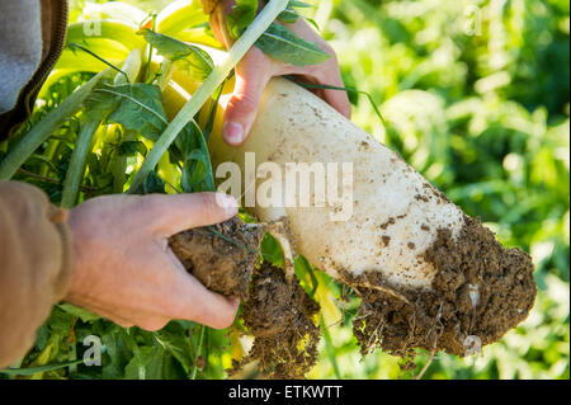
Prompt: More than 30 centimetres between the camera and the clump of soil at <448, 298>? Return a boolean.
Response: true

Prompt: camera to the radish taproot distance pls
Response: 56.0 centimetres

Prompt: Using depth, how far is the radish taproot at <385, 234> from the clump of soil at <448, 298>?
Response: 6.0 centimetres

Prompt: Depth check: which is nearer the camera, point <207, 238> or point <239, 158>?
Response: point <207, 238>

